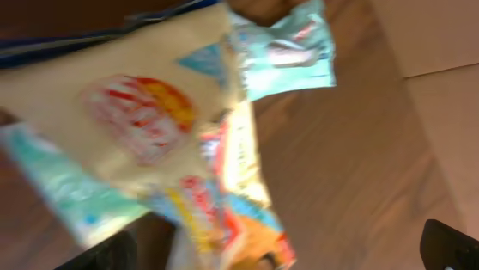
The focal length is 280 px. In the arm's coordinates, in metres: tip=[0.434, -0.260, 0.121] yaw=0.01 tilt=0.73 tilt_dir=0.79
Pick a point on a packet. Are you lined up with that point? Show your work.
Packet: at (285, 51)
Where the gripper would land if it went straight down: (215, 224)
Error right in the image ≈ 0.074 m
Error up in the image ≈ 0.122 m
Image right, in the arm's axes = (cos(yaw), sin(yaw)) = (cos(0.01), sin(0.01)) = (1.000, 0.010)
Image up, in the arm's axes = (-sin(yaw), cos(yaw)) = (-0.010, 1.000)
Move = error right × image right + error up × image up = 0.074 × (1.000, 0.010) + 0.122 × (-0.010, 1.000) = (0.073, 0.123) m
Goal = tip + move = (0.434, -0.260) + (0.073, 0.123) = (0.507, -0.137) m
Distance to move = √(0.073² + 0.123²) = 0.143 m
Lined up (within 0.02 m)? 0.143 ≥ 0.02, so no
